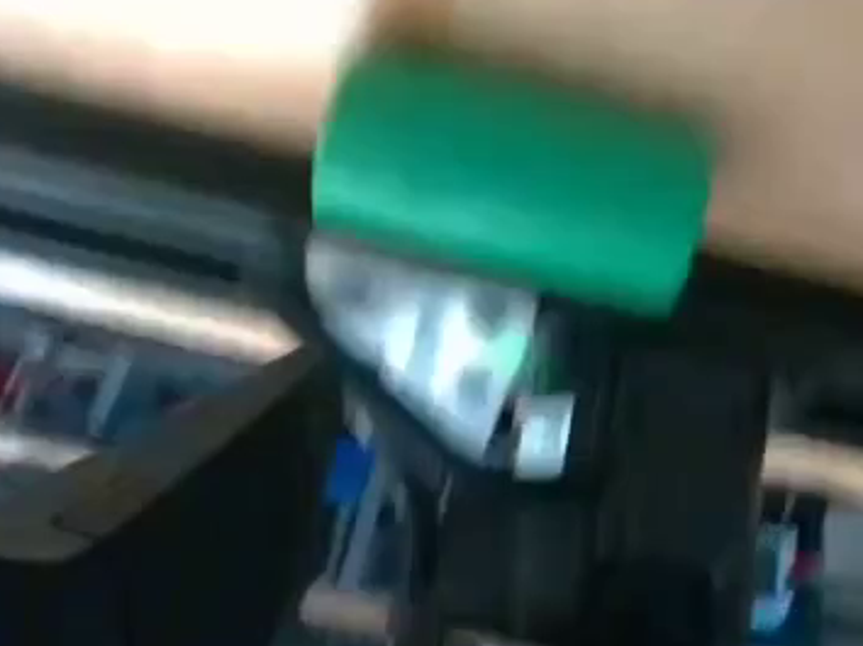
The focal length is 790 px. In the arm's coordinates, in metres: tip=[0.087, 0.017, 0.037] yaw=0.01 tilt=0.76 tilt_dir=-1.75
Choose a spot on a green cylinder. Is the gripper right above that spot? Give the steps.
Green cylinder: pixel (510, 176)
Going straight down, the gripper lands at: (640, 180)
Error right in the image ~ -0.021 m
Error up in the image ~ 0.001 m
Image right, in the arm's axes = (cos(yaw), sin(yaw)) = (cos(0.01), sin(0.01)) = (1.000, 0.010)
Image up, in the arm's axes = (-sin(yaw), cos(yaw)) = (-0.010, 1.000)
Move = error right * image right + error up * image up = -0.021 * (1.000, 0.010) + 0.001 * (-0.010, 1.000) = (-0.021, 0.001) m
Target = tip + move = (0.087, 0.017) + (-0.021, 0.001) = (0.066, 0.018) m
Distance to move = sqrt((-0.021)**2 + 0.001**2) = 0.021 m
Lined up (within 0.02 m)? 0.021 >= 0.02, so no
